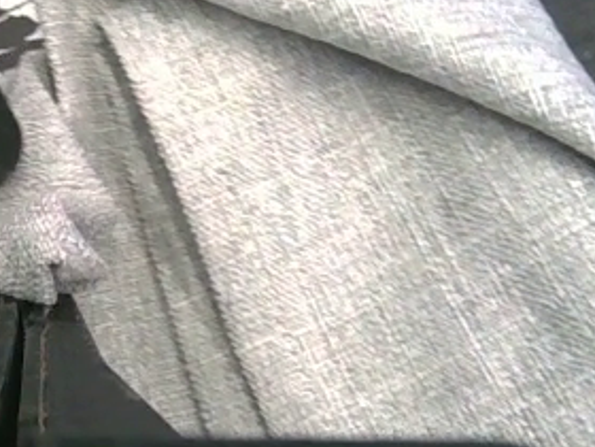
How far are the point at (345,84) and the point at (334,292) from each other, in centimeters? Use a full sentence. The estimated distance from the point at (334,292) to the point at (345,84) is 3.8 centimeters.
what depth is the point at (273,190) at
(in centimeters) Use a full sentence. The camera is separated from the point at (273,190) by 16.9 centimeters.
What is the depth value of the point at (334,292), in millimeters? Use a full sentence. From where the picture was taken, the point at (334,292) is about 165 millimeters away.
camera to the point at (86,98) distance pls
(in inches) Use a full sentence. The camera is separated from the point at (86,98) by 6.9 inches.
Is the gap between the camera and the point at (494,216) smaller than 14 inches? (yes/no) Yes.
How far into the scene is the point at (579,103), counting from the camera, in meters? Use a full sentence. From the viewpoint of this photo, the point at (579,103) is 0.162 meters away.
